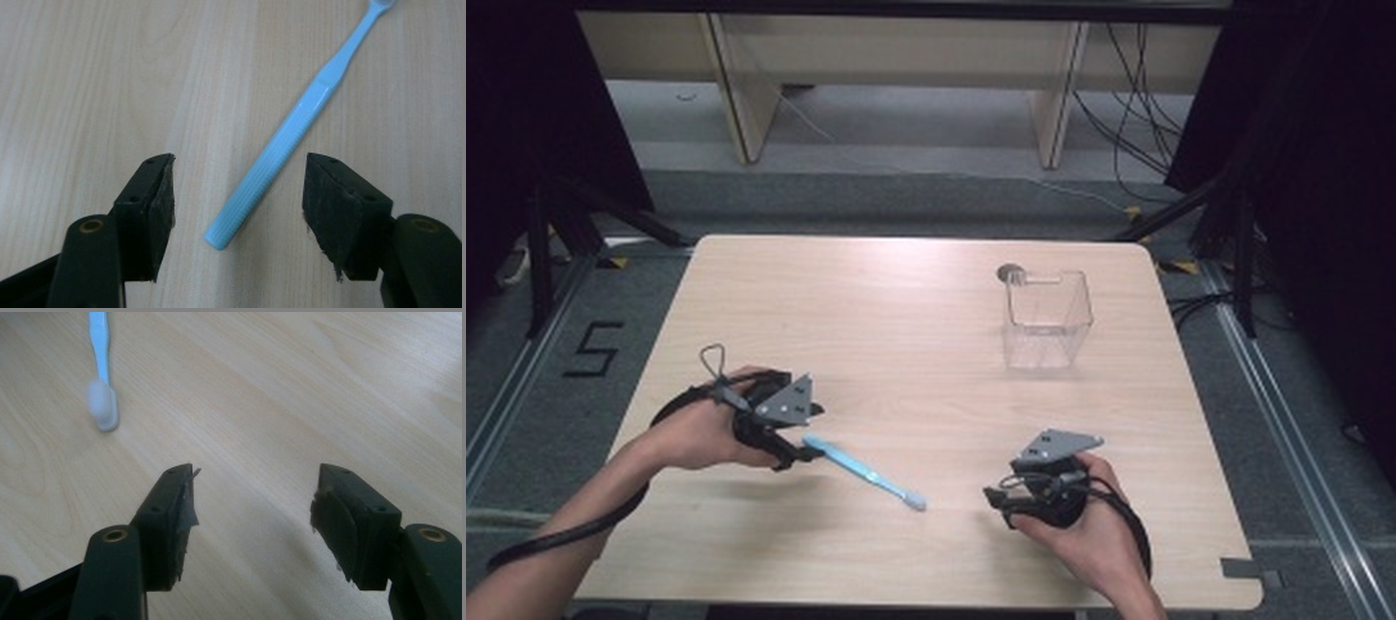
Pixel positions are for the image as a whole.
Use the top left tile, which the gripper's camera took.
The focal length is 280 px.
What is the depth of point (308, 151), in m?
0.148
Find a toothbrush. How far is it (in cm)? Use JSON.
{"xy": [294, 126], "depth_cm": 14.7}
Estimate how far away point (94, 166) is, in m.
0.172
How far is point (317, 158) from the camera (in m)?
0.095
